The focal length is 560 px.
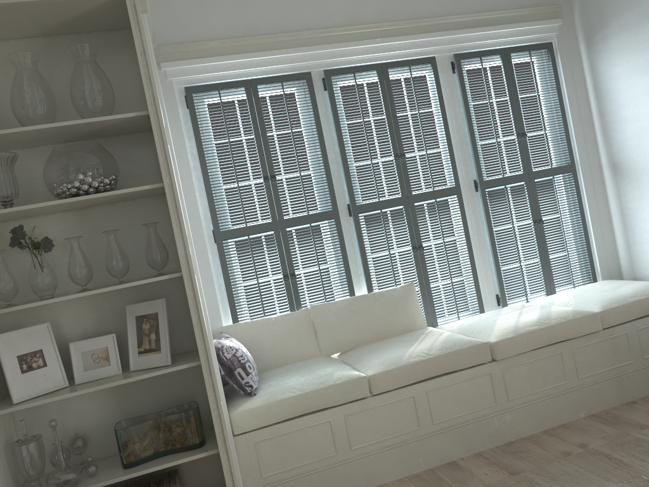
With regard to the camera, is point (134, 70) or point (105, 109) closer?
point (105, 109)

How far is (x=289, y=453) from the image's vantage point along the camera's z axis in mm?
3009

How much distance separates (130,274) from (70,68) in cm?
104

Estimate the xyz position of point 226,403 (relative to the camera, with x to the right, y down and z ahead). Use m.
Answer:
(-0.56, 0.91, 3.19)

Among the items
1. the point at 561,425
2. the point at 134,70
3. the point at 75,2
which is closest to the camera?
the point at 75,2

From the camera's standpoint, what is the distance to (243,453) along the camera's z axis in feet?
9.66

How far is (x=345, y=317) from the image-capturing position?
3750 mm

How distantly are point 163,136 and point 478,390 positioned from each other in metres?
2.26

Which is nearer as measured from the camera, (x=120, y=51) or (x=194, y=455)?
(x=194, y=455)

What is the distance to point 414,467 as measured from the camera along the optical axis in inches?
125

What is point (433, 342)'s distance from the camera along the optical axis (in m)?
3.43

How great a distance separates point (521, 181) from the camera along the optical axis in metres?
4.28

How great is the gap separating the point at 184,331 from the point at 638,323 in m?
2.83

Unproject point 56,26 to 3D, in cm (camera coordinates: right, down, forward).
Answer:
(-126, -101, 263)

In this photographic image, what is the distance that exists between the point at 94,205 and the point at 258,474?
1.61 m

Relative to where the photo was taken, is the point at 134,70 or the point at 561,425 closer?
the point at 134,70

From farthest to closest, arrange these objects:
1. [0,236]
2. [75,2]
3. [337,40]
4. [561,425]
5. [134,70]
1. [337,40]
2. [561,425]
3. [134,70]
4. [0,236]
5. [75,2]

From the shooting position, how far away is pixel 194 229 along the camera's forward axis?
12.0 feet

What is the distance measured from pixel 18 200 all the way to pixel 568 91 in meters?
3.94

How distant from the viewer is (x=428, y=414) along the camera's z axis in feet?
10.6

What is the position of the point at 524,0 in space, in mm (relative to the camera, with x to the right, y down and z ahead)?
(1550, -1884, 4356)

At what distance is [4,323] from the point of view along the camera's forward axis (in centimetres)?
263

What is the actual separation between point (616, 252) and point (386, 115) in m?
2.19
